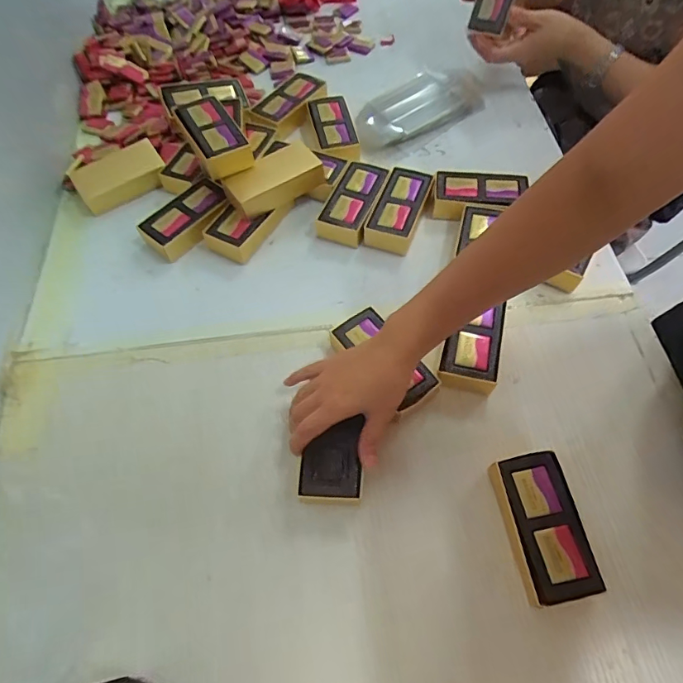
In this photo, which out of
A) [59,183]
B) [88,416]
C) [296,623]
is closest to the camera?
[296,623]

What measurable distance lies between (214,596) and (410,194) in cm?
47.9

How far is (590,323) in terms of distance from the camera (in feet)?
1.69

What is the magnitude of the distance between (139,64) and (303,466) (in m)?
0.74

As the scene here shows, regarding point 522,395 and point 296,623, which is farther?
point 522,395

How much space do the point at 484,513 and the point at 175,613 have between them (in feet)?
0.92

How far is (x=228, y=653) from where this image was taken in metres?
0.38

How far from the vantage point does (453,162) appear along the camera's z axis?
0.65 meters

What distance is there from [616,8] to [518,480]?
69.9cm

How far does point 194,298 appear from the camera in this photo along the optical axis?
0.55 m

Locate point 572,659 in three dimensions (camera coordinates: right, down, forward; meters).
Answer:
(0.185, 0.255, 0.375)

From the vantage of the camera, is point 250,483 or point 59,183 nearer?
point 250,483

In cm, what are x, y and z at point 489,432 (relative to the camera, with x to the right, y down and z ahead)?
(14.5, 8.8, 45.6)

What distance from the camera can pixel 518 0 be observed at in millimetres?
618

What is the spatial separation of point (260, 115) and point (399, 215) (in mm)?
273

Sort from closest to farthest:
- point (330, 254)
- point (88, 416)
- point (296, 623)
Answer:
1. point (296, 623)
2. point (88, 416)
3. point (330, 254)

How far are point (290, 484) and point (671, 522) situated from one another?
33.9 cm

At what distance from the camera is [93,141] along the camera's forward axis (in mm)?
698

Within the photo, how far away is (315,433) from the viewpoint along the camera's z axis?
40.1 centimetres

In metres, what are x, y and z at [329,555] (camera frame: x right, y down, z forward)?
(-0.011, 0.189, 0.414)

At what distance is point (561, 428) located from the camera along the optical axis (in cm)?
45.0

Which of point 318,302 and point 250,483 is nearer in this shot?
point 250,483

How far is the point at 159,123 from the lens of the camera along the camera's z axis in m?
0.68
